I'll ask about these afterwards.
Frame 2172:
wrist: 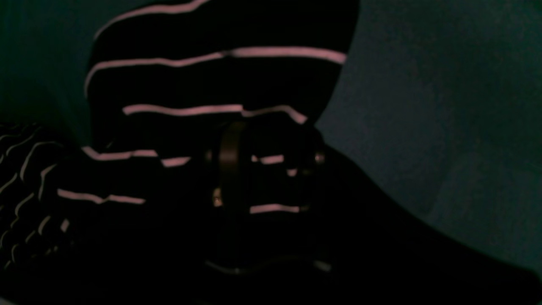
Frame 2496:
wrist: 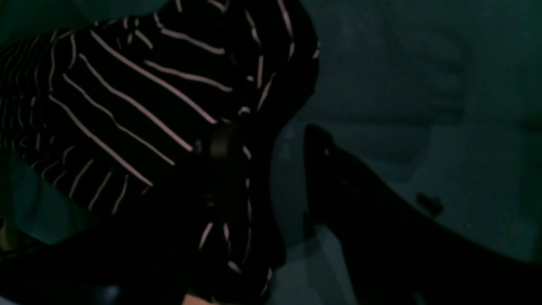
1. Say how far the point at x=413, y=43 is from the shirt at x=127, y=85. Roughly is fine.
About 24 cm apart.
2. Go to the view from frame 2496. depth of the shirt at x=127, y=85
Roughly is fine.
About 22 cm.
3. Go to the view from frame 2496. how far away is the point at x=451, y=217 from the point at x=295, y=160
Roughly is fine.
The distance is about 11 cm.
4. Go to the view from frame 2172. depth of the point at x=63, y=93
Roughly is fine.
19 cm from the camera.
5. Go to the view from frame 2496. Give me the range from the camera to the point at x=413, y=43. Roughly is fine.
The camera is 16 cm from the point at x=413, y=43.
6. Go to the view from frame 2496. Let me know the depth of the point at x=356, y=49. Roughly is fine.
17 cm from the camera.
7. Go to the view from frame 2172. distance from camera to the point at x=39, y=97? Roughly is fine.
The camera is 19 cm from the point at x=39, y=97.
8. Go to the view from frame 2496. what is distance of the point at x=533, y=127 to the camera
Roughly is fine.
Maybe 14 cm.
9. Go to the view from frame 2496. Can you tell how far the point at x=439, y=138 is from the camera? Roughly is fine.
Depth: 15 cm.
